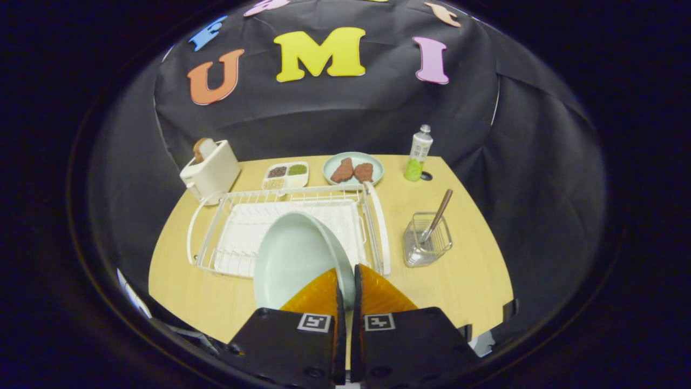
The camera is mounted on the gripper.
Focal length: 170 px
Could you estimate how far the spot at (351, 187) is from the camera? (in centimetres) Around 45.0 cm.
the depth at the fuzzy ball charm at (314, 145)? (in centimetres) I can't find the fuzzy ball charm in this picture.
